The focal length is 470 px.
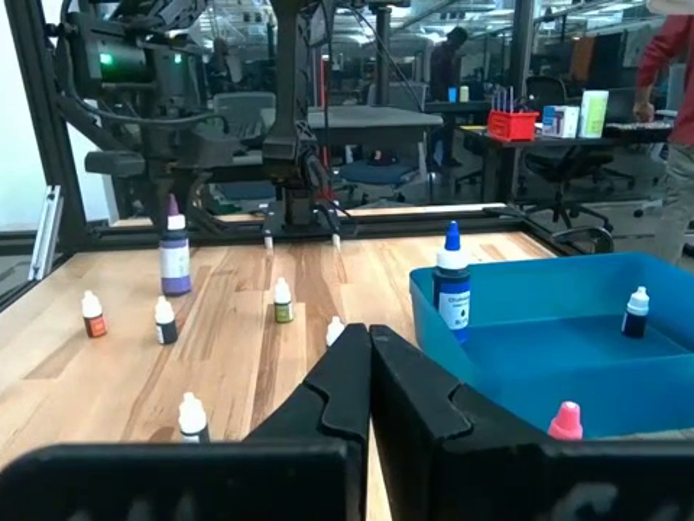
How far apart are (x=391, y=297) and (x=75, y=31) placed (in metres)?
0.421

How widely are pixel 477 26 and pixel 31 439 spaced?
3978 millimetres

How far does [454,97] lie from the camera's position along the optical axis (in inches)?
147.31

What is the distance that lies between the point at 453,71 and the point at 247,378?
375.3 cm

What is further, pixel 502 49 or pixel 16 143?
pixel 502 49

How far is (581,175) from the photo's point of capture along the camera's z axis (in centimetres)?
356.1

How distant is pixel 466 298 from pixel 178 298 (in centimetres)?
34.0

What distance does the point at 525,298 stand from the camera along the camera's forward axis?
0.497 m

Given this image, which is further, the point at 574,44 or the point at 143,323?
the point at 574,44

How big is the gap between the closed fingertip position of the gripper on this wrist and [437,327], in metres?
0.285

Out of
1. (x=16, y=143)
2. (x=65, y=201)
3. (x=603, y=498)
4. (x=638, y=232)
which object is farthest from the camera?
(x=638, y=232)

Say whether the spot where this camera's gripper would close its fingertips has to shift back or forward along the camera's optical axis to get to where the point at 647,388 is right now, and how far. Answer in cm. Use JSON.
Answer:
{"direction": "forward", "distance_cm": 22.4}

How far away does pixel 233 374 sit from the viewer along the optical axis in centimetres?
41.9

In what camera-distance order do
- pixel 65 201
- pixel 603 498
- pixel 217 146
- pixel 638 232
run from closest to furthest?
pixel 603 498 < pixel 217 146 < pixel 65 201 < pixel 638 232

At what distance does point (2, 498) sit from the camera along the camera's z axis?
0.113 ft

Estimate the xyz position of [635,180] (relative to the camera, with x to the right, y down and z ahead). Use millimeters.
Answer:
(2328, -649, 3916)

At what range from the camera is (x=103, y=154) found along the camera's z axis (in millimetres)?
452

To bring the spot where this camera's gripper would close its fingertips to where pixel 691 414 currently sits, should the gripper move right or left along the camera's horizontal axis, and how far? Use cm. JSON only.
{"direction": "right", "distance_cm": 24.3}

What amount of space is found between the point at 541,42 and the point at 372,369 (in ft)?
13.748

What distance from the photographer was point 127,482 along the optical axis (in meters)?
0.034

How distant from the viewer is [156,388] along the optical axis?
0.400 m

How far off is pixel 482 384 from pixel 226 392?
20.9cm

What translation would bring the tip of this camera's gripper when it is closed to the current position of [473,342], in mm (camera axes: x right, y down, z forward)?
(118, 61, 357)

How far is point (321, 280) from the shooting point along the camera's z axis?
2.031 ft

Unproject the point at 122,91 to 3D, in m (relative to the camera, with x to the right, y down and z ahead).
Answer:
(-0.235, -0.176, 0.477)

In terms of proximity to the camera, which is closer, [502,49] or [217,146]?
[217,146]

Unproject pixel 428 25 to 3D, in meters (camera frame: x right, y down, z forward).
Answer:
(0.614, -1.781, 3.599)
